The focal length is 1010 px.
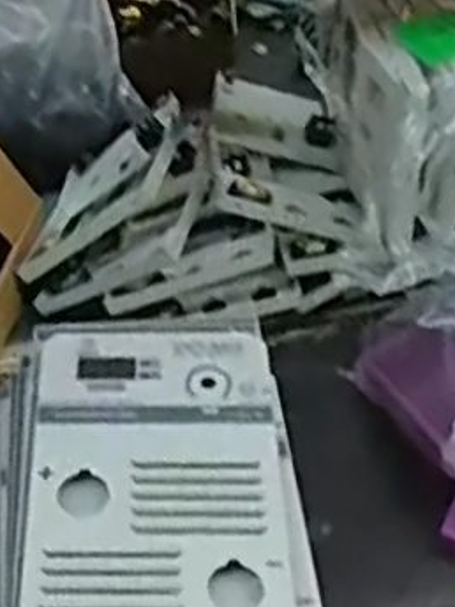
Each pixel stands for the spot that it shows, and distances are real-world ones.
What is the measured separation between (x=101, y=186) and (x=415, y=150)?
37.6 cm

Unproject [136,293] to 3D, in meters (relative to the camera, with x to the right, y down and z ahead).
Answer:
(-0.080, -0.008, 0.881)

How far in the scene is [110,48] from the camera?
43.43 inches

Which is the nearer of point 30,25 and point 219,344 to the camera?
point 219,344

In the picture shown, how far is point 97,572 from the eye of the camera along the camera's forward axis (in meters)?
0.559

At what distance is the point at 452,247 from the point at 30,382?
371 mm

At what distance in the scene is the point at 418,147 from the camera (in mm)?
788

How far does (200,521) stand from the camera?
1.922 feet

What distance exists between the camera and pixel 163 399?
647 millimetres

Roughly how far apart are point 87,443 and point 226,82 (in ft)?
1.755

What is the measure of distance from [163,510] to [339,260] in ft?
1.089

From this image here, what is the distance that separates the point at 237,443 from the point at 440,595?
0.218 meters

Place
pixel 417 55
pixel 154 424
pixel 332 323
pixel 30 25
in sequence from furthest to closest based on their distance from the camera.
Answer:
1. pixel 30 25
2. pixel 332 323
3. pixel 417 55
4. pixel 154 424

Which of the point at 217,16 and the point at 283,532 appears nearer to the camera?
the point at 283,532

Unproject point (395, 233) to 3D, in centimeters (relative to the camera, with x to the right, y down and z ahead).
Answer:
(13.6, -5.7, 84.5)

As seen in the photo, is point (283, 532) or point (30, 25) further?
point (30, 25)

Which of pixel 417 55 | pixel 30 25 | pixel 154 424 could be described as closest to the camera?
pixel 154 424

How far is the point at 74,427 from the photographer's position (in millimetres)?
628

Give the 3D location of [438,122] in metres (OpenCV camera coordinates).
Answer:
(0.154, -0.133, 0.769)

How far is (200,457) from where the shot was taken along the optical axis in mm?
620

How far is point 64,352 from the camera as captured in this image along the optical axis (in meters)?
0.676

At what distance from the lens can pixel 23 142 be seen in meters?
1.061

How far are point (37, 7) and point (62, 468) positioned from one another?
75.0cm
